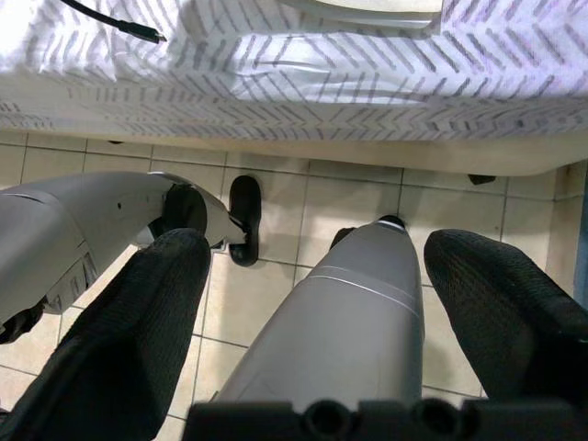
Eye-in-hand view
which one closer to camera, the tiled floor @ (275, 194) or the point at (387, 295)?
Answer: The point at (387, 295)
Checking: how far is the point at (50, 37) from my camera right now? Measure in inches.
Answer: 14.7 in
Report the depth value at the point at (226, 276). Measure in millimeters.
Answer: 785 mm
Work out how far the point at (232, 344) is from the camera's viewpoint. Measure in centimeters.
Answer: 78.9 cm
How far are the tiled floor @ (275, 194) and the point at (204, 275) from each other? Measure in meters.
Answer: 0.654 m
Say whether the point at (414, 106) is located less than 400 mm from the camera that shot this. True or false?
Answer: True
